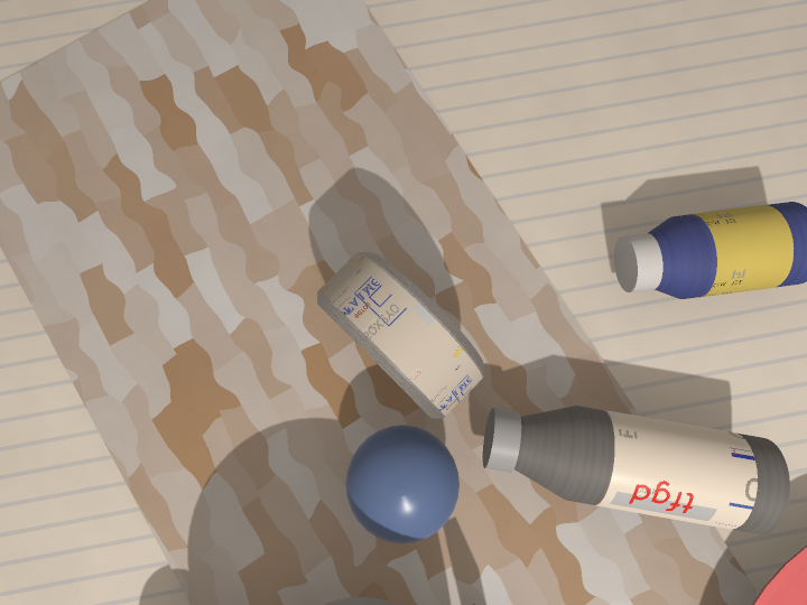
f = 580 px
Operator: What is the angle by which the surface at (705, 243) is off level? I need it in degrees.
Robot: 4°
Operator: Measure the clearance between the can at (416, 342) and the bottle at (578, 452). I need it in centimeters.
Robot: 1.8 centimeters
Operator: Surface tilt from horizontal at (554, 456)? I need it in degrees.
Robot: 22°
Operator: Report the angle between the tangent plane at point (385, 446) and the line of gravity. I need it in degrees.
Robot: 40°
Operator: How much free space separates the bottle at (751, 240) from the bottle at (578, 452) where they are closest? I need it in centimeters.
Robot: 6.3 centimeters
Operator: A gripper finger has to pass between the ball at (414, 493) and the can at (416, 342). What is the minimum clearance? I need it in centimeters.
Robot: 0.8 centimeters
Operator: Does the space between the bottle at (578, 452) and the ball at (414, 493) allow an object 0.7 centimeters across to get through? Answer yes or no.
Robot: Yes
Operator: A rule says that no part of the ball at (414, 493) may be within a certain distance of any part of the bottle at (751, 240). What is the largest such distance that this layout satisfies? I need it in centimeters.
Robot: 12.7 centimeters
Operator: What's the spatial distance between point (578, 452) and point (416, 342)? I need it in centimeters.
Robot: 9.8 centimeters
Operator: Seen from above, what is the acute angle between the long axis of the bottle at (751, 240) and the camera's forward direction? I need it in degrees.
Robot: 82°
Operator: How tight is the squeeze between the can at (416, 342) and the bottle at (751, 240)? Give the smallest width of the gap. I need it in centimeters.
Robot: 9.2 centimeters
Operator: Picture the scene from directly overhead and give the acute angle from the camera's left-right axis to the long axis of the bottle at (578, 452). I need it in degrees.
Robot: 10°
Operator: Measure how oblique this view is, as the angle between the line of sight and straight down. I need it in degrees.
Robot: 9°
